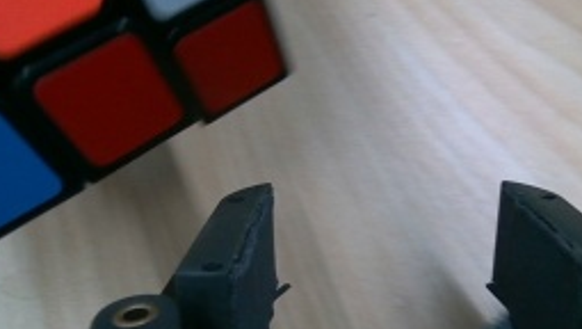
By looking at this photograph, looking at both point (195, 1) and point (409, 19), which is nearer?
point (195, 1)

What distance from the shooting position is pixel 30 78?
0.268 ft

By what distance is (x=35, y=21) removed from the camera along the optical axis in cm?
8.0

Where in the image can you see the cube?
[55,49]

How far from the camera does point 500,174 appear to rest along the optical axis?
127 millimetres

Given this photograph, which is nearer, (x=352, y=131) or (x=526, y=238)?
(x=526, y=238)

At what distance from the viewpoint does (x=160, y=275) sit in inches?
4.77

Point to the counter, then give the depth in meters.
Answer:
(498,58), 0.148 meters

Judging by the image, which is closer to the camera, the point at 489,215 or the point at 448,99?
the point at 489,215

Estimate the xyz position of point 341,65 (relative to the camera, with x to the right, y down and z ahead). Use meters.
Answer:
(0.016, -0.030, 0.151)

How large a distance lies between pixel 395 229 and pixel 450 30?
72mm

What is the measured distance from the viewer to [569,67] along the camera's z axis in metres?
0.144

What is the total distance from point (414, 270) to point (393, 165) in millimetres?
30

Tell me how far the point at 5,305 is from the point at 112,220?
0.097 feet

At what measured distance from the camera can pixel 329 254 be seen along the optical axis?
0.120m

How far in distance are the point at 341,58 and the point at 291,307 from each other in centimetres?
7.8

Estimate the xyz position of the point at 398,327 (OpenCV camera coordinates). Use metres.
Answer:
(0.024, 0.037, 0.109)

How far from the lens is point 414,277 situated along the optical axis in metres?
0.115

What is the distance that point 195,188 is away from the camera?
5.23 inches
